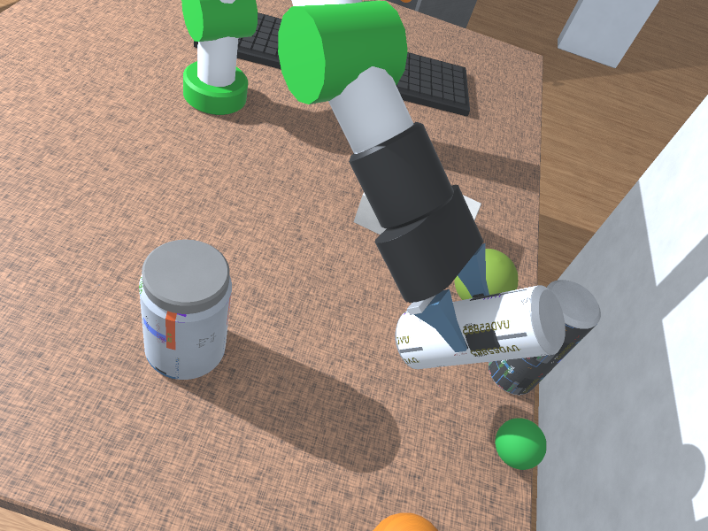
The range from the camera to the can seen at (488, 330) is 43.5 centimetres.
The actual distance between the can seen at (488, 330) and pixel (332, 247) is close to 26.9 centimetres.
Comparing the jar seen at (185, 308) with the ball seen at (520, 443), the nearer to the camera is the jar.
Pixel (466, 340) and pixel (226, 112) differ in depth, and the closer of them is pixel (466, 340).
In terms of distance to the camera, between pixel (28, 72) and pixel (414, 86) the larger belongs to pixel (414, 86).
Looking through the camera, pixel (332, 247) is about 66.1 centimetres away.
The distance of the jar seen at (185, 308) from the ball seen at (520, 443) is about 31.4 centimetres.
